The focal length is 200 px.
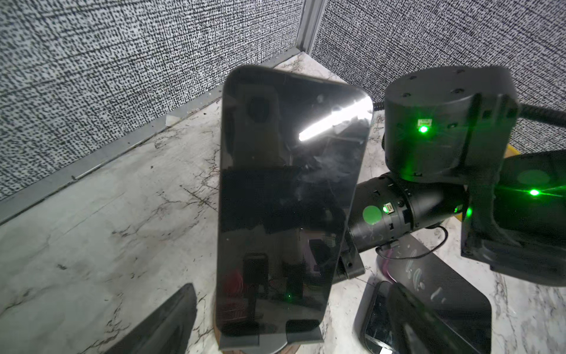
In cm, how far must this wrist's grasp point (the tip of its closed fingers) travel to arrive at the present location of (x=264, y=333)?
4.0

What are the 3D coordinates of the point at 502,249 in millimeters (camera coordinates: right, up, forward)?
(132, -40, 122)

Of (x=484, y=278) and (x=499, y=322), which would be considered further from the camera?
(x=484, y=278)

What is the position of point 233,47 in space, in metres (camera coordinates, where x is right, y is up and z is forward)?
(-0.094, 0.211, 0.335)

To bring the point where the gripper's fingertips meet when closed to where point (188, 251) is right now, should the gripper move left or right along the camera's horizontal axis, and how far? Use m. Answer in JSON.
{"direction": "left", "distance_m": 0.101}

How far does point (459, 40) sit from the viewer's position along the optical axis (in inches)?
13.81

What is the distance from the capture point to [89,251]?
7.00 inches

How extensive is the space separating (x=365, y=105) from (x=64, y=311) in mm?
257

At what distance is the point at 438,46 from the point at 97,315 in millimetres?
589

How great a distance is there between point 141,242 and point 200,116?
17.0cm

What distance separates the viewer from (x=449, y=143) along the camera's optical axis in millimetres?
116

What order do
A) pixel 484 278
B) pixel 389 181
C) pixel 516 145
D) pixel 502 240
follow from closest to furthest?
pixel 502 240
pixel 389 181
pixel 484 278
pixel 516 145

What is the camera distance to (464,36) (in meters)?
0.344

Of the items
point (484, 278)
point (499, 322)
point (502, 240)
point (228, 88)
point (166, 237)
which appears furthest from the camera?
point (484, 278)

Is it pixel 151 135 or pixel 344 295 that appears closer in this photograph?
pixel 344 295

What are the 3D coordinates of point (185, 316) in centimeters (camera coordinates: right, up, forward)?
(-4.5, -5.5, 8.6)

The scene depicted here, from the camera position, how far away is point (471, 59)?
1.168 feet

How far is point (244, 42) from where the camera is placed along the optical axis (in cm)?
34.8

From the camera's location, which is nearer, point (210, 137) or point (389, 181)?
point (389, 181)

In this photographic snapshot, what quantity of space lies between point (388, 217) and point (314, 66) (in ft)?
1.210

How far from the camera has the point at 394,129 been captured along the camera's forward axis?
0.122m

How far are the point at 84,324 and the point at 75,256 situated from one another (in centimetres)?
5.4

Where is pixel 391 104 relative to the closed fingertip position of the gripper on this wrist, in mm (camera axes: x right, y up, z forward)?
(61, 92, 23)

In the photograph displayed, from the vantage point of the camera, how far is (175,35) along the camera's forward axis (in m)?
0.251

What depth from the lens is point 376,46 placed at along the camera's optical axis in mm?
424

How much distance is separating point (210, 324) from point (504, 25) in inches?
21.99

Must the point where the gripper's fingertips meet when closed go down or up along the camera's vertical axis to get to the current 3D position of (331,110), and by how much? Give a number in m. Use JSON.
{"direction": "up", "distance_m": 0.079}
